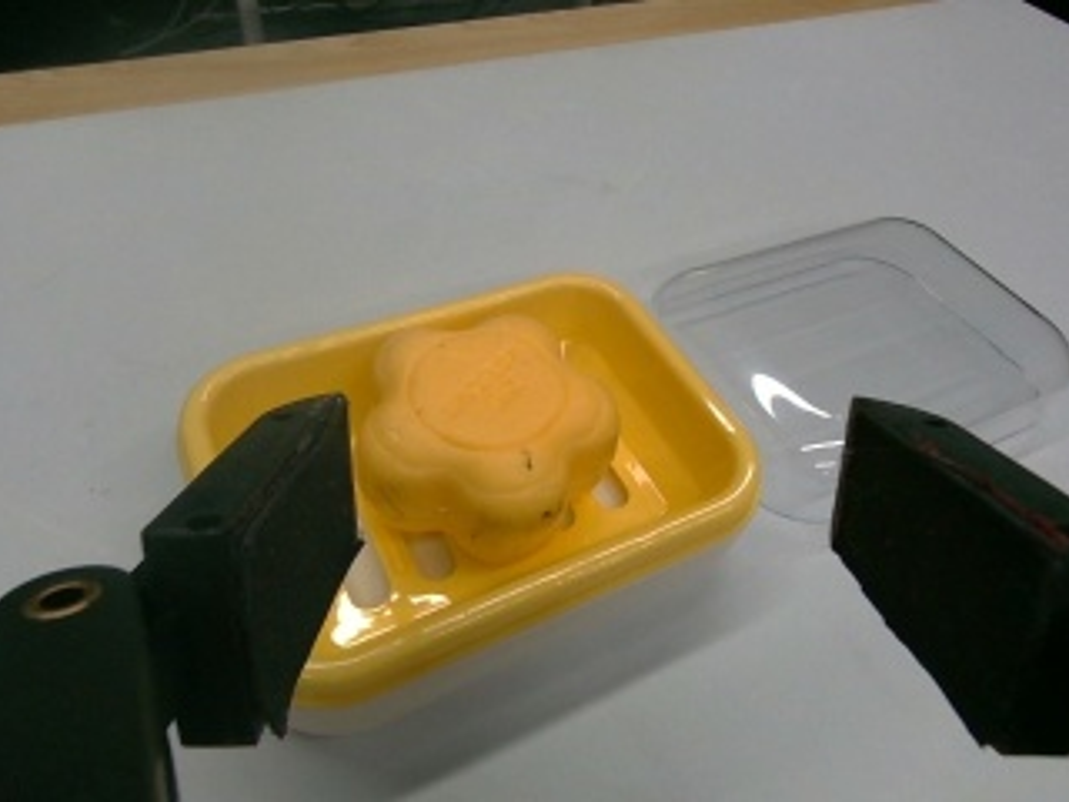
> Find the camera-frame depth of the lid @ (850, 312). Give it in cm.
27.6 cm
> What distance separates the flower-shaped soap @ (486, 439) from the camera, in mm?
164 mm
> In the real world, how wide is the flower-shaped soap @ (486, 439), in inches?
2.2 in
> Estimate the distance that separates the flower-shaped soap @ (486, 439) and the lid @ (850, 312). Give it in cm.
17.9 cm
